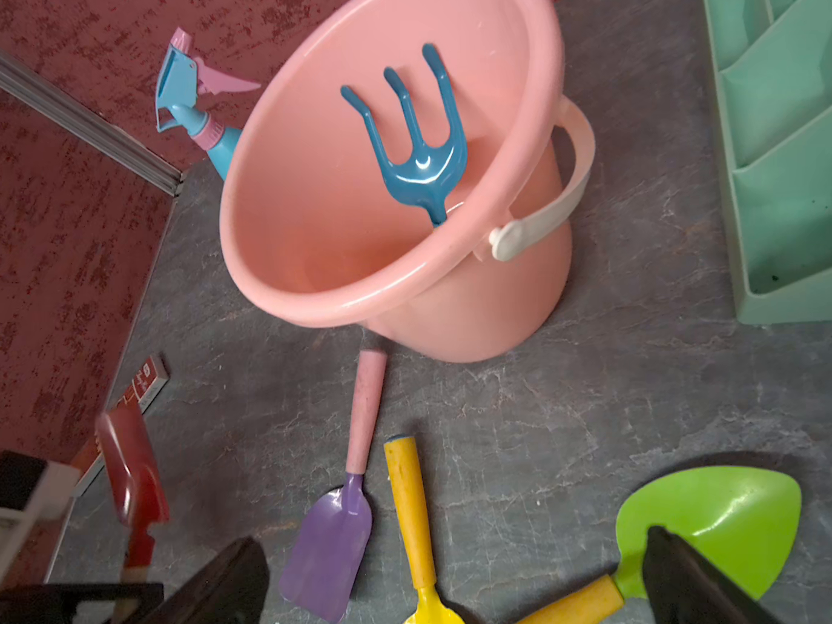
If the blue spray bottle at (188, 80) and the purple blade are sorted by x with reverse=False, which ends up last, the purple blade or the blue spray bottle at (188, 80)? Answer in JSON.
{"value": "the purple blade"}

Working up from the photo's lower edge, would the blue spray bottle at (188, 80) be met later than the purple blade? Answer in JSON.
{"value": "yes"}

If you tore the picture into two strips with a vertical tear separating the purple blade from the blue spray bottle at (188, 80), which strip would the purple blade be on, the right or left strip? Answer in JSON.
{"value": "right"}

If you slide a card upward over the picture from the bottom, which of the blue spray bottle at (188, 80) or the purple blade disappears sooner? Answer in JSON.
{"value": "the purple blade"}

